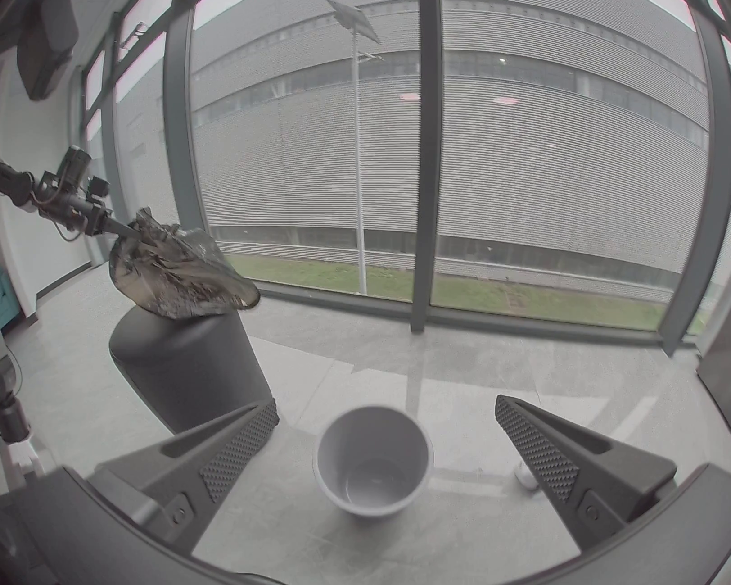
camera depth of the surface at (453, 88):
62.5 cm.
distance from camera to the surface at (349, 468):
53.1 cm.
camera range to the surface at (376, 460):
55.3 cm.
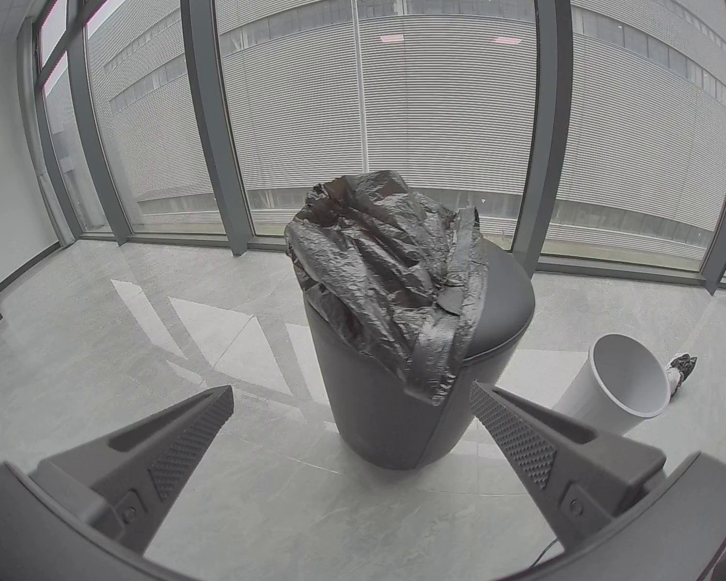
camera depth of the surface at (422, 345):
20.1 cm.
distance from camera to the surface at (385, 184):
30.9 cm.
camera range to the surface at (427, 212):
35.4 cm.
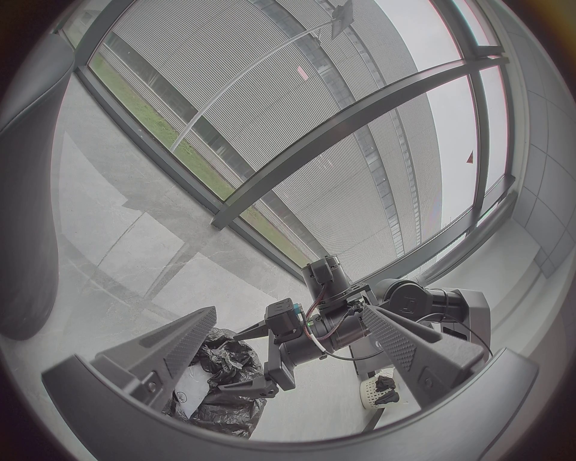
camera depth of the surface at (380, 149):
70.1 cm.
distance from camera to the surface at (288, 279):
109.1 cm.
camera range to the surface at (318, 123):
63.6 cm.
